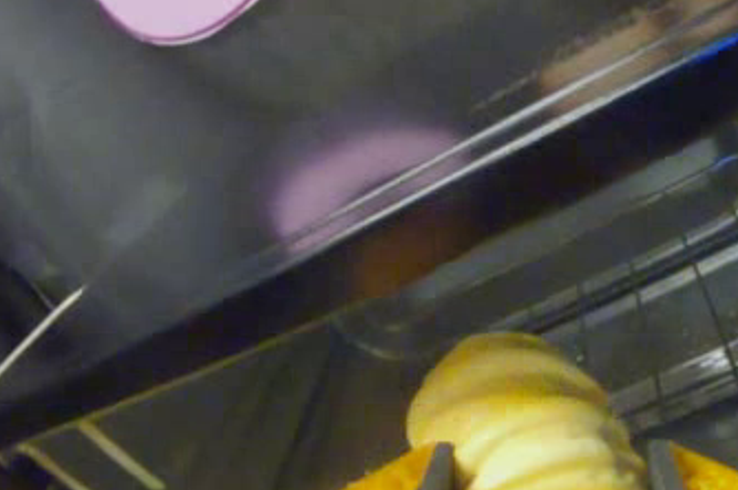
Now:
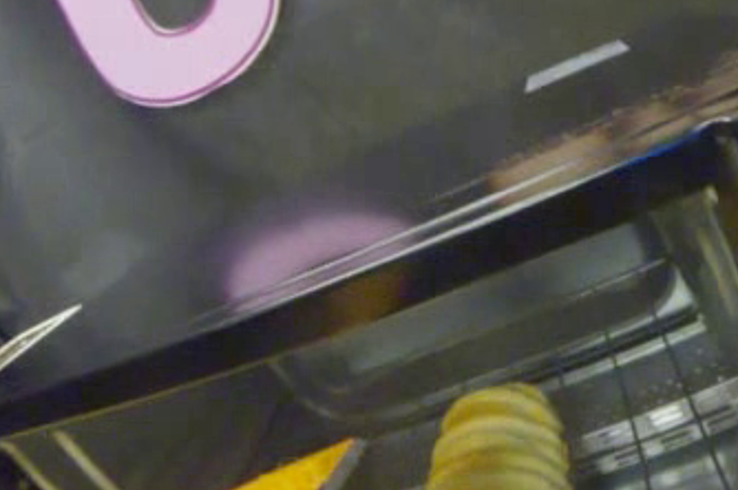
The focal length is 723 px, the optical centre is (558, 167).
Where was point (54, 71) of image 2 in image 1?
[67, 24]
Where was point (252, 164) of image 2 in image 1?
[284, 90]
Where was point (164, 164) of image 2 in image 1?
[192, 102]
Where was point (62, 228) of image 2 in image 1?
[100, 182]
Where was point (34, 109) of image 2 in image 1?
[51, 67]
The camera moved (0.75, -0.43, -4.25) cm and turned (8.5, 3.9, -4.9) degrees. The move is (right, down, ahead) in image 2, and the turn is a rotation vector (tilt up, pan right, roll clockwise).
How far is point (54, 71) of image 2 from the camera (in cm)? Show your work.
Match in image 1: (67, 24)
Lens distortion: too large to triangulate
Estimated depth ≈ 63.9 cm
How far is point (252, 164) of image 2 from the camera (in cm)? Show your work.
Match in image 1: (284, 90)
Lens distortion: too large to triangulate
Estimated depth ≈ 67.2 cm
